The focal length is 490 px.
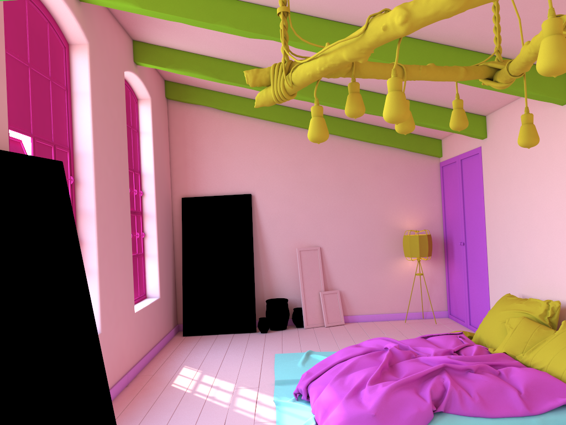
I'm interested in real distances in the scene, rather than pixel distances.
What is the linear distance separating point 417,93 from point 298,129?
256cm

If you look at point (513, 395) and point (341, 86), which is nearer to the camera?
point (513, 395)

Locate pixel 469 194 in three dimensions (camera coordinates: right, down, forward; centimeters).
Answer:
(267, -34, 701)

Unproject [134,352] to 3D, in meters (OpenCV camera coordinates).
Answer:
(-1.74, 1.56, 5.72)

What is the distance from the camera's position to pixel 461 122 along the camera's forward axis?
8.87 ft

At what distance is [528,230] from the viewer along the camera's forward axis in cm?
537

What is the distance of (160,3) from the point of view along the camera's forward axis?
4465 millimetres

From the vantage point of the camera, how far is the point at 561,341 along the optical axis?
4092 mm

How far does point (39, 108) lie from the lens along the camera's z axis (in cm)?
417

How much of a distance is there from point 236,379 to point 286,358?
0.93 metres

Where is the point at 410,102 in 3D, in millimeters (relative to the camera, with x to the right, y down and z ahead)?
(1637, -1483, 6300)

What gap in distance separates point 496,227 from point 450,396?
3.14 metres

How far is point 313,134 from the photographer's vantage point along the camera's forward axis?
7.43ft

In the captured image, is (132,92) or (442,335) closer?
(442,335)

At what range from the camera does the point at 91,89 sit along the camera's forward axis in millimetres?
4790

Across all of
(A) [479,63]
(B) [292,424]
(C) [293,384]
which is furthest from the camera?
(C) [293,384]

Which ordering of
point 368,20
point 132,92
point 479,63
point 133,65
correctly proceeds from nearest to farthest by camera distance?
point 368,20 → point 479,63 → point 133,65 → point 132,92

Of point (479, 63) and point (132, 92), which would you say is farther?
point (132, 92)

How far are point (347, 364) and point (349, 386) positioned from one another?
0.44 m

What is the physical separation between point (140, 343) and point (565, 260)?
187 inches

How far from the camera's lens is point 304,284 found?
7.91 meters

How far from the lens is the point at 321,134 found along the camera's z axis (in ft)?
7.42

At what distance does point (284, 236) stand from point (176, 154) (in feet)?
7.40
